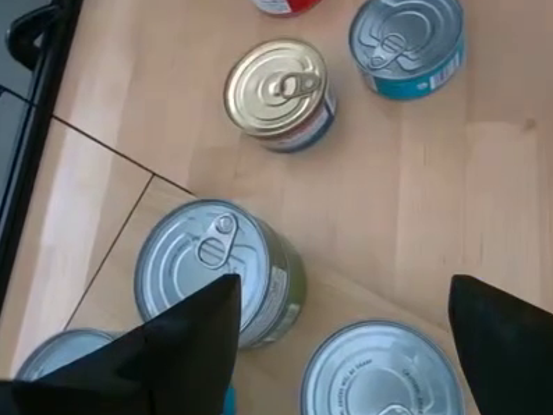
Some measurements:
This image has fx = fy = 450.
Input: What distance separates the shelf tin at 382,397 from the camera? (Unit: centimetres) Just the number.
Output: 22.7
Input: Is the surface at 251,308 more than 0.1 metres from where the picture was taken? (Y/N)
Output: Y
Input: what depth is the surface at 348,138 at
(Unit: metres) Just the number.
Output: 0.361
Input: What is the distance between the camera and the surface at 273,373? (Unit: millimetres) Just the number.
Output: 283
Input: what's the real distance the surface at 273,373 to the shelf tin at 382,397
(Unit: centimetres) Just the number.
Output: 8.0
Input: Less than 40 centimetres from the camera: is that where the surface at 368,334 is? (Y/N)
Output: Y
